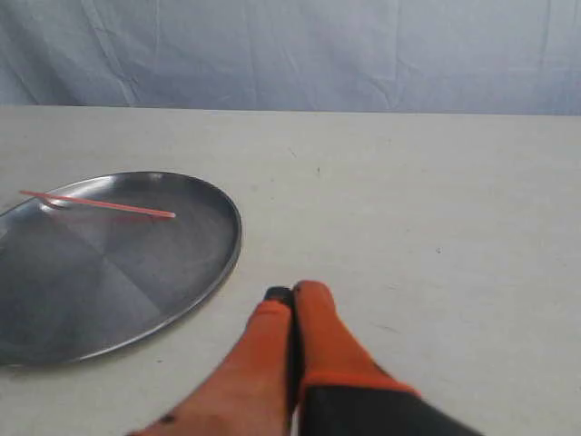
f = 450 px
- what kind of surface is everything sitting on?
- a pale, plain tabletop
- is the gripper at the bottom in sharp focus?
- no, it's blurry
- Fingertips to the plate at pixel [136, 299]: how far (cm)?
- 26.9 cm
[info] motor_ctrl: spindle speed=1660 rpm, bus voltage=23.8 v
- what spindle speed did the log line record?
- the log recorded a spindle speed of 1660 rpm.
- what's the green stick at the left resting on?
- it's actually red or pink, and it's on a dark grey round tray
